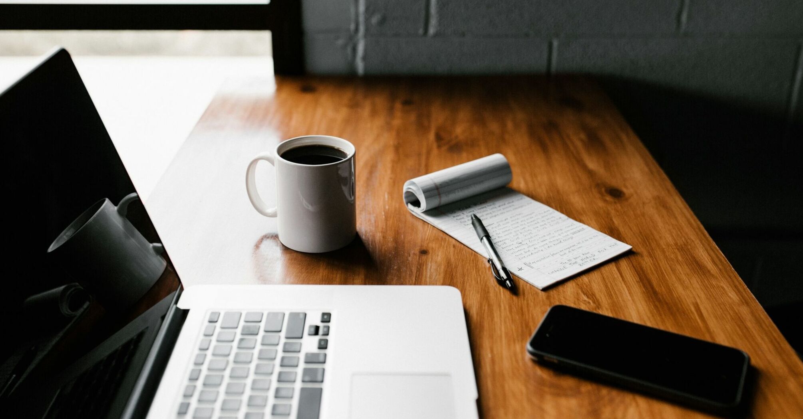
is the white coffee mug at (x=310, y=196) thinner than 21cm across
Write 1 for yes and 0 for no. 1
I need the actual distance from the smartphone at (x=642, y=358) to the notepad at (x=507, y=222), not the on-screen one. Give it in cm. The segment joining the smartphone at (x=642, y=358) and the notepad at (x=507, y=222) has a length of 19.8cm.
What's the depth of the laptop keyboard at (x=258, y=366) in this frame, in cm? The laptop keyboard at (x=258, y=366) sits 54.8cm from the camera.
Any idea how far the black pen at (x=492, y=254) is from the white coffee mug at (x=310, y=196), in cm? The 3D distance between the black pen at (x=492, y=254) and the white coffee mug at (x=310, y=196) comes to 14.7cm.
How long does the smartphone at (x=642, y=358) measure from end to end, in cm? Judging from the image, the smartphone at (x=642, y=358) is about 13.9cm long.
